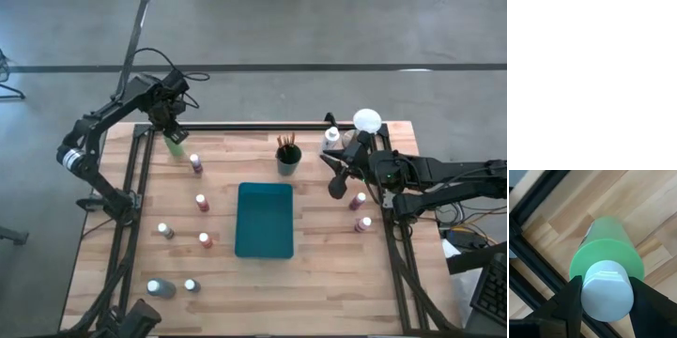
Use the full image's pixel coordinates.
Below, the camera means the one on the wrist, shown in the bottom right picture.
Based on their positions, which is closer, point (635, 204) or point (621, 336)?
point (635, 204)

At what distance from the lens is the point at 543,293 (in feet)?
0.972

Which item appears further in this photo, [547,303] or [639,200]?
[639,200]

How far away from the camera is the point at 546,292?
295mm

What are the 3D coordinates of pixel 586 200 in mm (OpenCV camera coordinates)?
(-9, -73, 239)

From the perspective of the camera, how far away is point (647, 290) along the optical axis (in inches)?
3.36

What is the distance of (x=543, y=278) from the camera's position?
0.263 meters

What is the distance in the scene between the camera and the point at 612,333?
0.954 ft

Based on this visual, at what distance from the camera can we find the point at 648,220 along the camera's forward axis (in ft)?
0.777

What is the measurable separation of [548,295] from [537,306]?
2.4cm

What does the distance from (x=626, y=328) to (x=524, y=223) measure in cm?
24.0

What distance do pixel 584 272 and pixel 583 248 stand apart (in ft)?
0.050

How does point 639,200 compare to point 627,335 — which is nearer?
point 639,200

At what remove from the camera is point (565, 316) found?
0.202 feet

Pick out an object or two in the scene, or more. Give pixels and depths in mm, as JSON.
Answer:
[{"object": "light-green bottle", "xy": [606, 248], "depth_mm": 109}, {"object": "black frame rail", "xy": [530, 260], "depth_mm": 258}]

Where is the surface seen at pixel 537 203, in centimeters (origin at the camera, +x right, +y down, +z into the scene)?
(-7.6, -6.9, 23.7)

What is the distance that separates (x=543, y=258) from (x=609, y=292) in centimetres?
20.7

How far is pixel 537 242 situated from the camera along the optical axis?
0.881 feet
